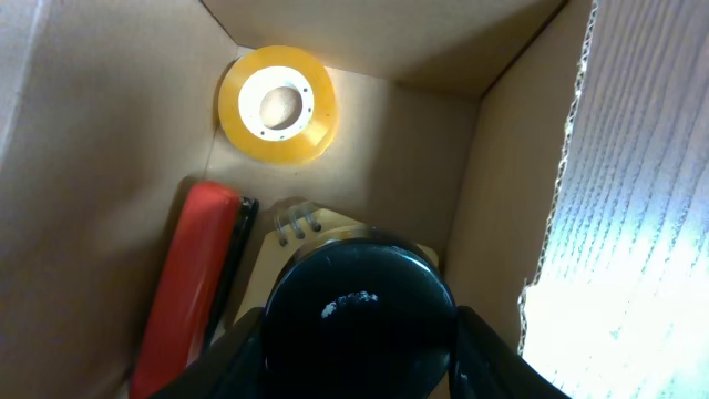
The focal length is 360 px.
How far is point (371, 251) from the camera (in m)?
0.09
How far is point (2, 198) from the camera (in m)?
0.09
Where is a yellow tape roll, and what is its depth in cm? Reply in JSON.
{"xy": [277, 67], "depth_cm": 16.4}
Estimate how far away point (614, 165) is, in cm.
17.6
